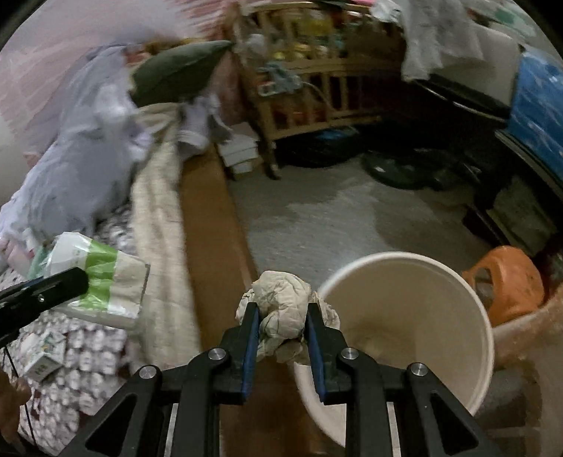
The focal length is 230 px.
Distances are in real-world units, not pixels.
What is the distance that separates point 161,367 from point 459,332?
374mm

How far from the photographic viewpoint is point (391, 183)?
36.93 inches

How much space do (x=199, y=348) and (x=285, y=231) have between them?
0.706 meters

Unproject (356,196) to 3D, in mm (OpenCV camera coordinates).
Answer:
(316, -137, 923)

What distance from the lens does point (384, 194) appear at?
36.10 inches

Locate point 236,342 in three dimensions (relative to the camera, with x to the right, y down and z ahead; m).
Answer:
(-0.018, 0.045, 0.081)

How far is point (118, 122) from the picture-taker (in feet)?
0.793

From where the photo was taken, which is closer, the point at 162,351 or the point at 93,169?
the point at 162,351

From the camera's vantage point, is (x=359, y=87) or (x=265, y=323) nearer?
(x=265, y=323)

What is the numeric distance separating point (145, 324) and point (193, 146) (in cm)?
32.6

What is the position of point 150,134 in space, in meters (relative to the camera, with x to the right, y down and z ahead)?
(-0.214, -0.162, 0.313)

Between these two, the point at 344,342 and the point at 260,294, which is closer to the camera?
the point at 344,342

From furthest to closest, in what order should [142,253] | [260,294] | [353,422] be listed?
[142,253]
[260,294]
[353,422]

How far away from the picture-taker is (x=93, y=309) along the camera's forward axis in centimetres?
10.3

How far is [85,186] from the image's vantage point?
10.75 inches

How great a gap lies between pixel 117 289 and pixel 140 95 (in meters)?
0.357

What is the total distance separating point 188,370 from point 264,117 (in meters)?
0.964

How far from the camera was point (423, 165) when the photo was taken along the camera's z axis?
965 mm

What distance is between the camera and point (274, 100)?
2.738 feet

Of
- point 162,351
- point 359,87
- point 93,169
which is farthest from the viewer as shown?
point 359,87

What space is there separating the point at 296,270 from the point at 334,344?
25.68 inches

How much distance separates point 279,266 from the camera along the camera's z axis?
2.446 feet

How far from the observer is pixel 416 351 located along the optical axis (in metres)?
0.345
